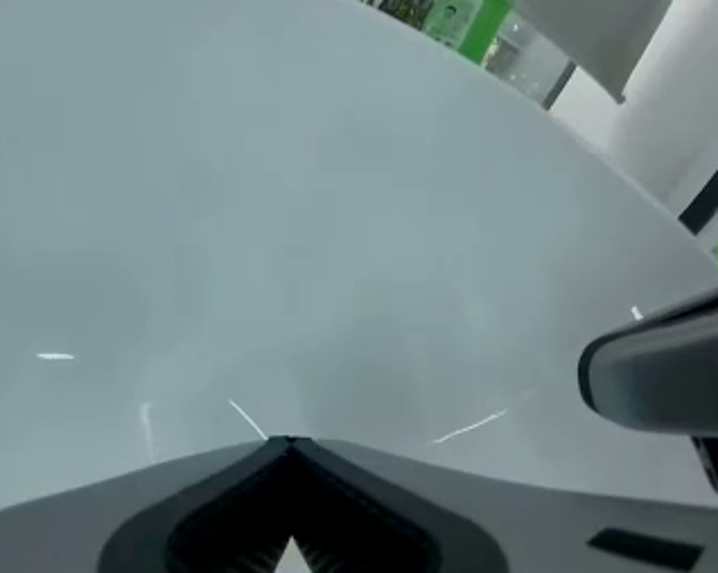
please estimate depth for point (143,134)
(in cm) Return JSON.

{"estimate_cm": 20.2}

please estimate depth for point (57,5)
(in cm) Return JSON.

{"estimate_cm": 12.7}

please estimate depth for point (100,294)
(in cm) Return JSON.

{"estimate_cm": 25.9}

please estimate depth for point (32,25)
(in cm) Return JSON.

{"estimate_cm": 12.7}

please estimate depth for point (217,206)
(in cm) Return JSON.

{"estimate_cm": 25.3}

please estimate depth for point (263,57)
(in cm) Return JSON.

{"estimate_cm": 19.5}

